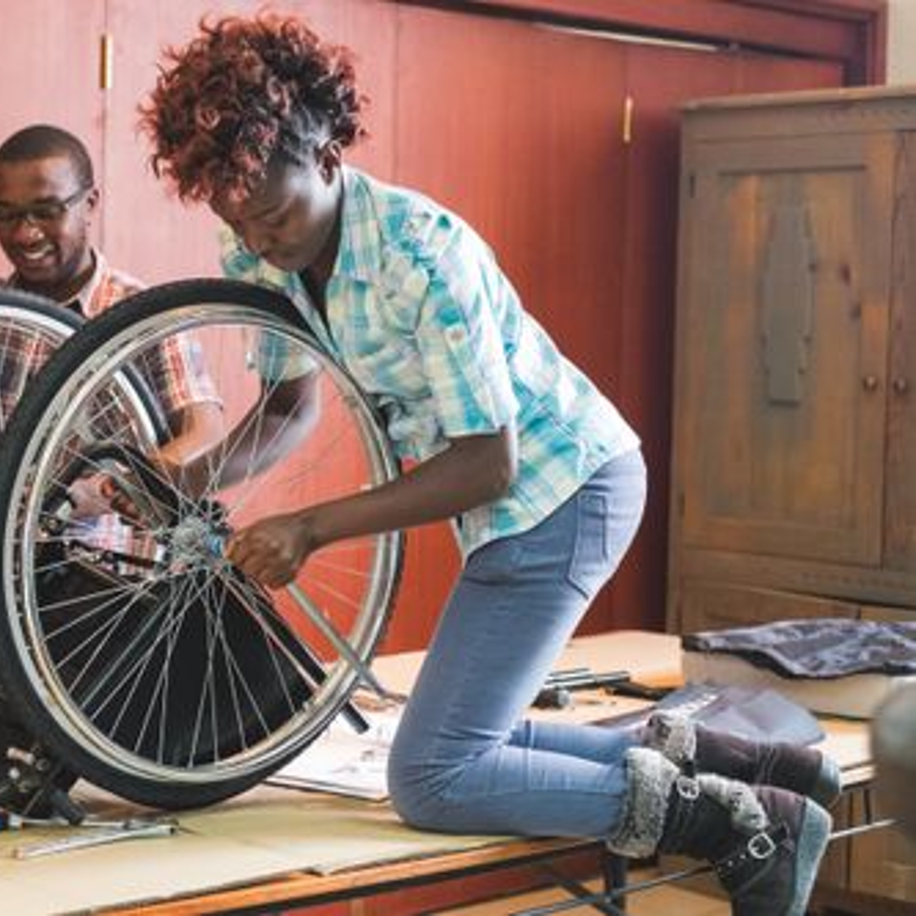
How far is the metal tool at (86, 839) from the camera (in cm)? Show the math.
Opposite edges: (14, 851), (178, 825)
Real size across the view ~ 19.4 cm
Size in the image = sqrt((178 - 14)**2 + (851 - 825)**2) = 166 px
Focal length ~ 2010 px
Distance = focal length * real size / size in the image = 2010 * 19.4 / 166 = 234.9 cm
